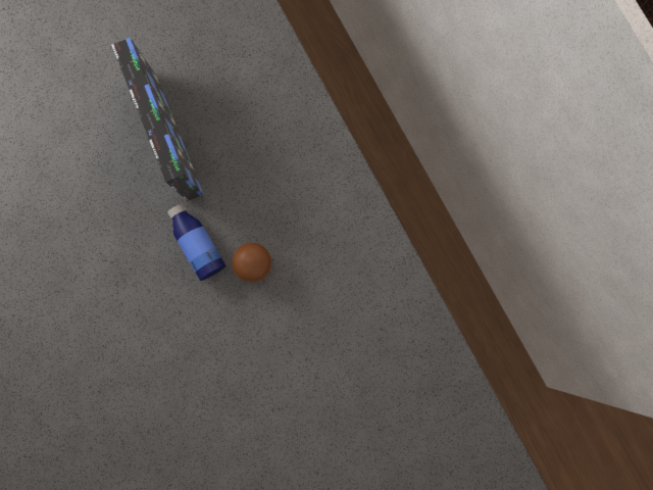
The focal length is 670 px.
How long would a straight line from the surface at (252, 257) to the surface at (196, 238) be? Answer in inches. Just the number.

4.1

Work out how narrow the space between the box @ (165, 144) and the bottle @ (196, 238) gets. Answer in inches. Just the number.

0.4

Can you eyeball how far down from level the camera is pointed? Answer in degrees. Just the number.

83

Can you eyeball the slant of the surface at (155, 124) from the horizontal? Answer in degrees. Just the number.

0

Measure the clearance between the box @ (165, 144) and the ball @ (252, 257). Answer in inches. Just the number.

4.7

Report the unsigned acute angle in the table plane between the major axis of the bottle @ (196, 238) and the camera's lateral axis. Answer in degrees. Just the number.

59

